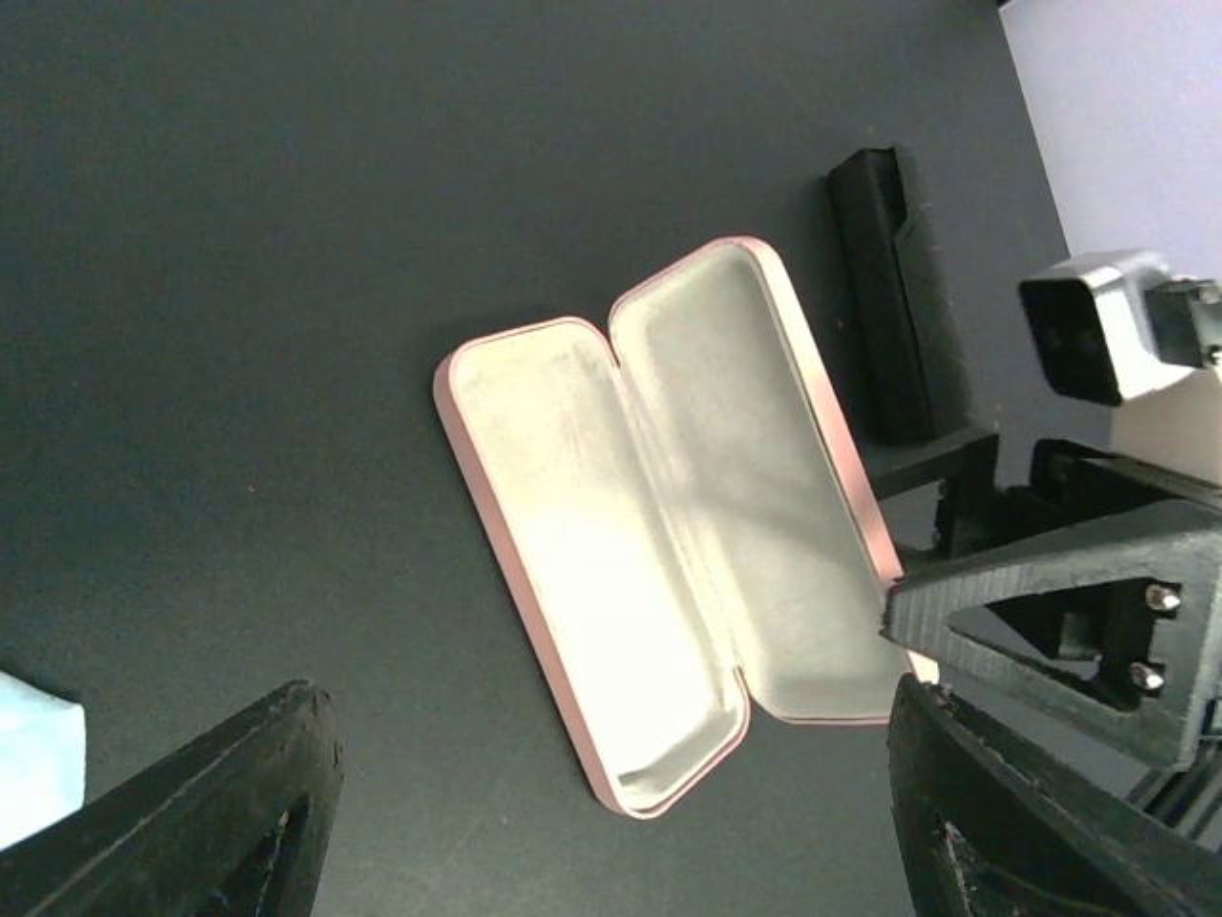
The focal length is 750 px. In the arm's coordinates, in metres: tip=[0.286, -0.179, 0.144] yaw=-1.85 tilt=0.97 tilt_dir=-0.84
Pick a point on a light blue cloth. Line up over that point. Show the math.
Light blue cloth: at (41, 725)
Going straight down, the gripper lands at: (303, 717)
Offset right in the picture ≈ -0.057 m
Offset up in the picture ≈ -0.002 m
Picture right, in the arm's axes = (cos(yaw), sin(yaw)) = (cos(-1.85), sin(-1.85)) = (-0.276, -0.961)
Picture up, in the arm's axes = (-sin(yaw), cos(yaw)) = (0.961, -0.276)
Move = offset right × picture right + offset up × picture up = -0.057 × (-0.276, -0.961) + (-0.002) × (0.961, -0.276) = (0.014, 0.055) m
Target = tip + move = (0.286, -0.179) + (0.014, 0.055) = (0.300, -0.124) m
Length of the move = √(0.014² + 0.055²) = 0.057 m
Lined up to begin with (within 0.02 m)? 0.057 ≥ 0.02, so no
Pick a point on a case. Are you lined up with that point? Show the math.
Case: at (663, 472)
Going straight down, the gripper lands at: (303, 717)
Offset right in the picture ≈ 0.118 m
Offset up in the picture ≈ 0.090 m
Picture right, in the arm's axes = (cos(yaw), sin(yaw)) = (cos(-1.85), sin(-1.85)) = (-0.276, -0.961)
Picture up, in the arm's axes = (-sin(yaw), cos(yaw)) = (0.961, -0.276)
Move = offset right × picture right + offset up × picture up = 0.118 × (-0.276, -0.961) + 0.090 × (0.961, -0.276) = (0.054, -0.138) m
Target = tip + move = (0.286, -0.179) + (0.054, -0.138) = (0.340, -0.317) m
Length of the move = √(0.054² + (-0.138)²) = 0.148 m
Lined up (within 0.02 m)? 0.148 ≥ 0.02, so no
